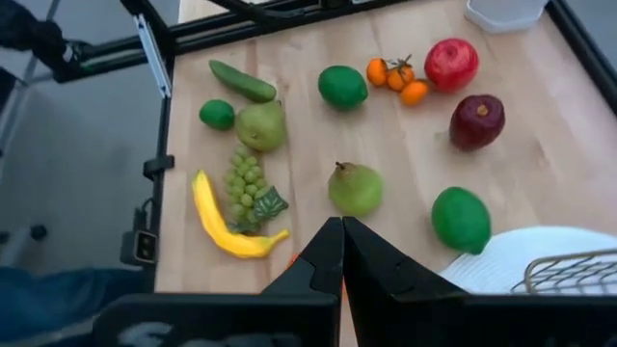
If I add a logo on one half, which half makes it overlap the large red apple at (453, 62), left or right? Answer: right
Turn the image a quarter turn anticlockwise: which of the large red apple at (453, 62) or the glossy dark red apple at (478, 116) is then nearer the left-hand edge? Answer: the large red apple
